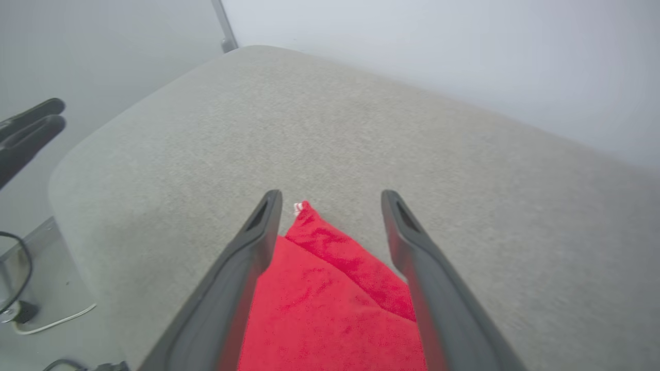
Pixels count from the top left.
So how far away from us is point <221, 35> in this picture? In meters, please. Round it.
0.91
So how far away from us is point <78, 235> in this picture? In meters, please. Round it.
0.31
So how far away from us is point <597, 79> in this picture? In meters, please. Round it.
0.37
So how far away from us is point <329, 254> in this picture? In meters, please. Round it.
0.22
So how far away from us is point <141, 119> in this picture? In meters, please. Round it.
0.44
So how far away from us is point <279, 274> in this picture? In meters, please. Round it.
0.21
